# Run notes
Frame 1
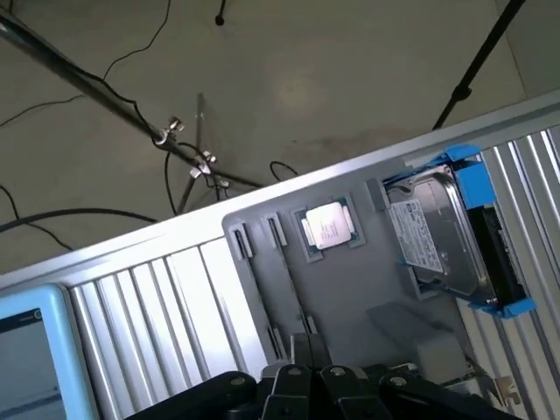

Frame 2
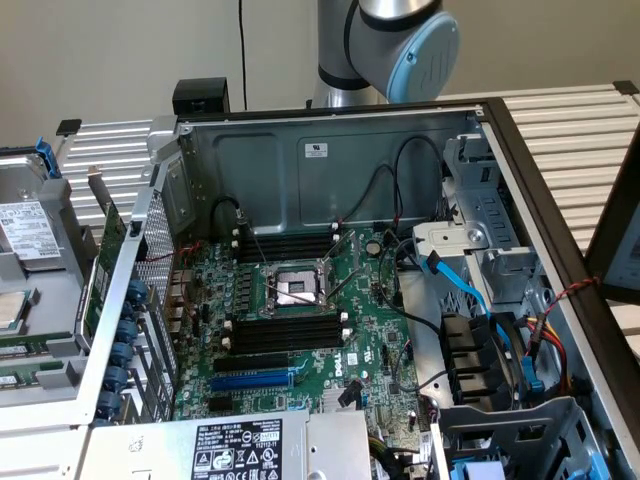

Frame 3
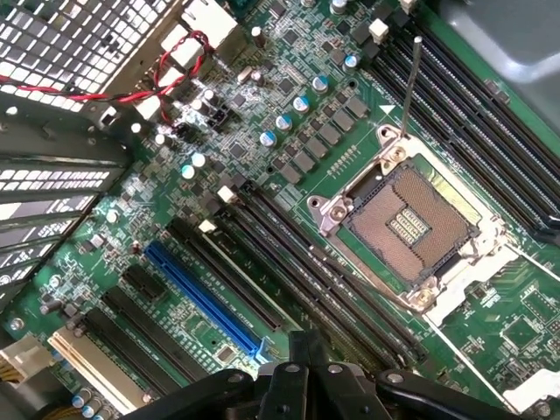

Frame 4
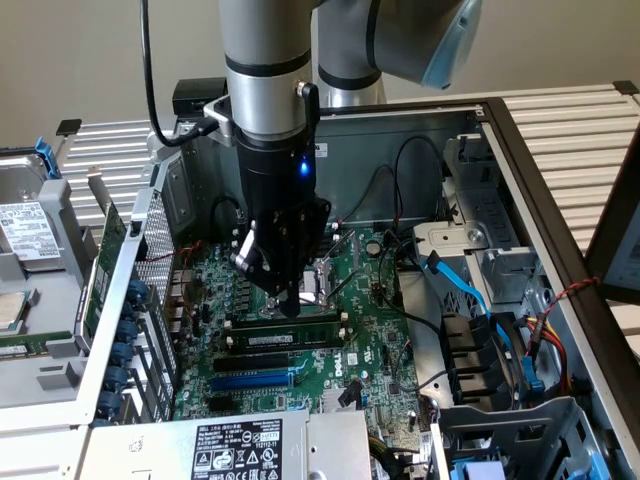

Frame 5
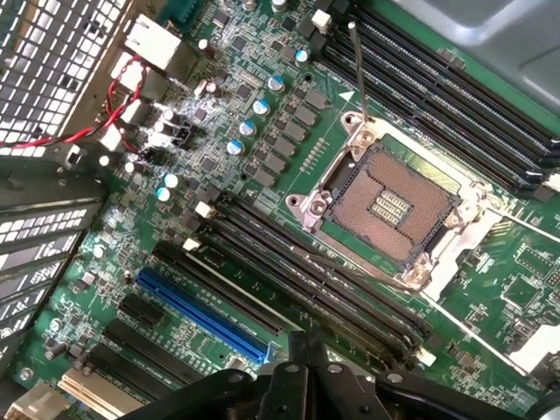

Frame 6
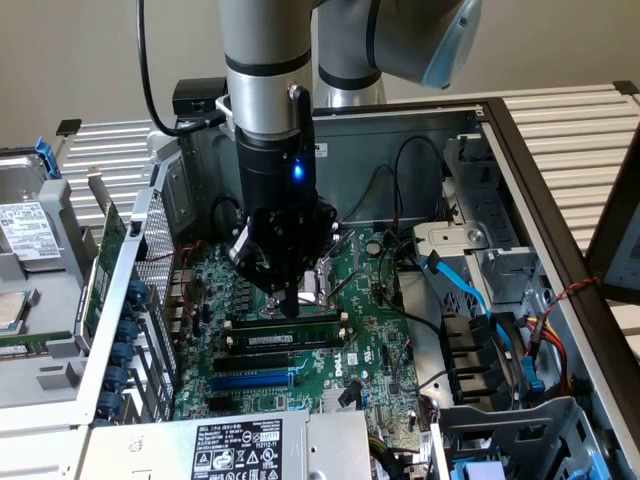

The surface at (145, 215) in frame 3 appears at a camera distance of 0.7 ft.
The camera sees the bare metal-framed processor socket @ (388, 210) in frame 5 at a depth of 0.6 ft.
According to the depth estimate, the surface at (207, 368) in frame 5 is 0.7 ft from the camera.
